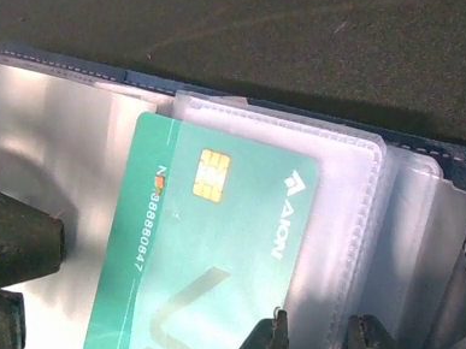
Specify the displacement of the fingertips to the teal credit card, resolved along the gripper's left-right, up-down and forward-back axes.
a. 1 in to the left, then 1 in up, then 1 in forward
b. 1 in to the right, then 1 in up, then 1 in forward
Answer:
a
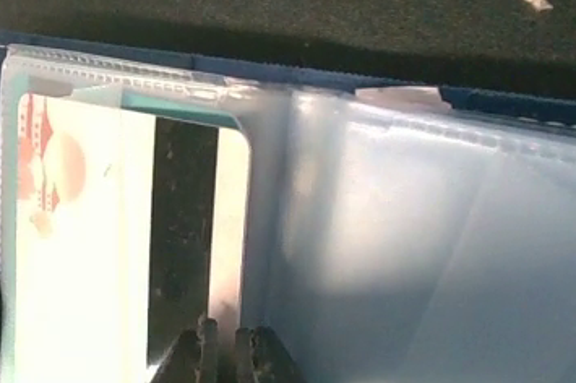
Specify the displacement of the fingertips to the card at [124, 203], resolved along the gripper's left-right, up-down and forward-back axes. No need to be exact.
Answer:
1 in to the left, then 1 in up, then 1 in forward.
